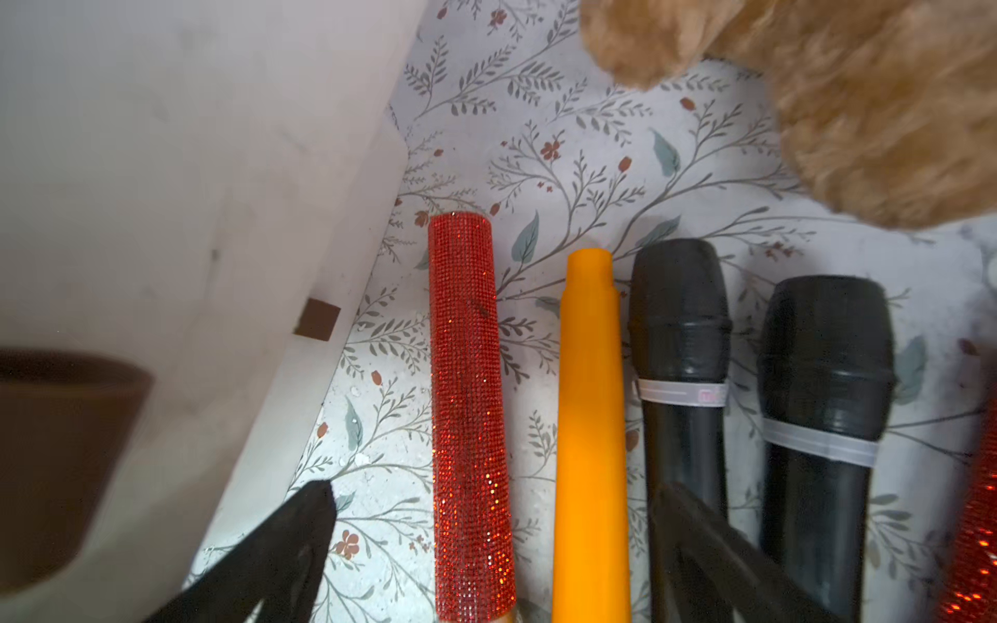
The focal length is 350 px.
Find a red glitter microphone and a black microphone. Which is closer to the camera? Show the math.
Red glitter microphone: at (475, 576), depth: about 16.3 cm
Black microphone: at (825, 360), depth: about 14.0 cm
Depths: 14.0 < 16.3
Closer to the camera: black microphone
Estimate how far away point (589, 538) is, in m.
0.157
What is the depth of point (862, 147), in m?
0.120
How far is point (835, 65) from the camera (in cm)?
12.4
